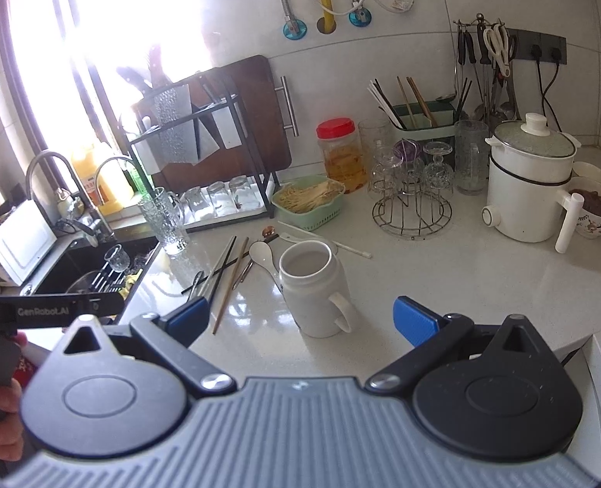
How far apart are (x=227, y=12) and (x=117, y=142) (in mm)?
680

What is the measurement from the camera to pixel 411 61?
552 mm

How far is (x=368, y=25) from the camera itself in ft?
1.672

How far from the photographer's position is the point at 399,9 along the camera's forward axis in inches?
18.26

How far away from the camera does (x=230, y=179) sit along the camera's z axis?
72.4 centimetres

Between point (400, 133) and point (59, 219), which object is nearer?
point (400, 133)

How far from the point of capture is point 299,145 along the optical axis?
2.383 feet

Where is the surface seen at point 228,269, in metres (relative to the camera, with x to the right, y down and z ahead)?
(-0.147, 0.053, 0.579)

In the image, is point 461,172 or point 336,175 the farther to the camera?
point 336,175

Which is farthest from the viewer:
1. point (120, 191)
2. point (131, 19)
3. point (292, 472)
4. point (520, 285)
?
point (120, 191)

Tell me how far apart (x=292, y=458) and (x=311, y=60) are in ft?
2.357

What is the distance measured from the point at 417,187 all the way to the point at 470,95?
0.290m

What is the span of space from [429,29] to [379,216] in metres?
0.480

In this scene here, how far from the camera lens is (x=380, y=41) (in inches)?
20.98

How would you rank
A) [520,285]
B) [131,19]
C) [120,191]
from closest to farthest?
[520,285] < [131,19] < [120,191]

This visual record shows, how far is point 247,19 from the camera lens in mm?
519

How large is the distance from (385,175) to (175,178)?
1.799ft

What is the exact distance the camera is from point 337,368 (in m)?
0.359

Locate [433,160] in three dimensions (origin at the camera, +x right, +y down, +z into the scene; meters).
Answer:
(0.271, -0.168, 0.526)

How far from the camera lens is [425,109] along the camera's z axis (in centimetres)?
54.7

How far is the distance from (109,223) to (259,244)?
0.791 meters

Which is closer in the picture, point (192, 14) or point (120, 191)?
point (192, 14)

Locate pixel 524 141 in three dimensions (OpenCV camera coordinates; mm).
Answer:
(357, -157, 333)
